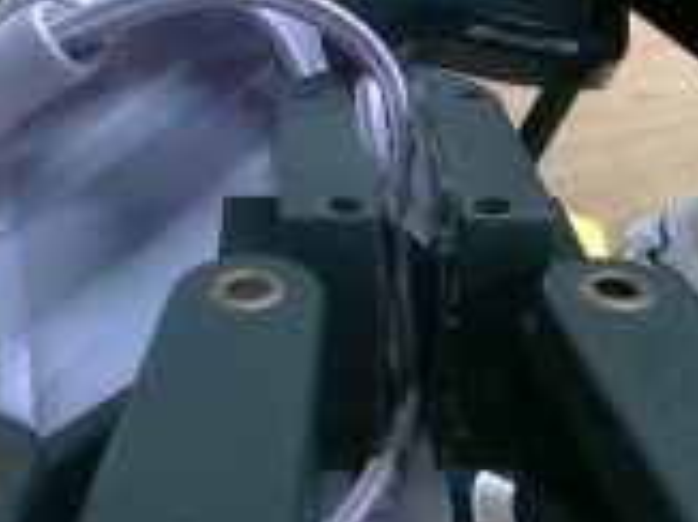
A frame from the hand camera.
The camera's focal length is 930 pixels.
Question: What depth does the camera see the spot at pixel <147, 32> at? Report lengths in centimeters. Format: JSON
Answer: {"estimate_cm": 13.7}

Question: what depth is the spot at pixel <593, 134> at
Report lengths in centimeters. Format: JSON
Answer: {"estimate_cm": 53.1}

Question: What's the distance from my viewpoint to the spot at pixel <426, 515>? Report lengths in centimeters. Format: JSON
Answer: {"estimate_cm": 10.2}

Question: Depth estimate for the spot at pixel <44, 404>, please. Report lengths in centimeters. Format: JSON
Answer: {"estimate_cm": 11.0}

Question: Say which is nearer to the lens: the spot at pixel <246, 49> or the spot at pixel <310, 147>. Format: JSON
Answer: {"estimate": "spot at pixel <310, 147>"}

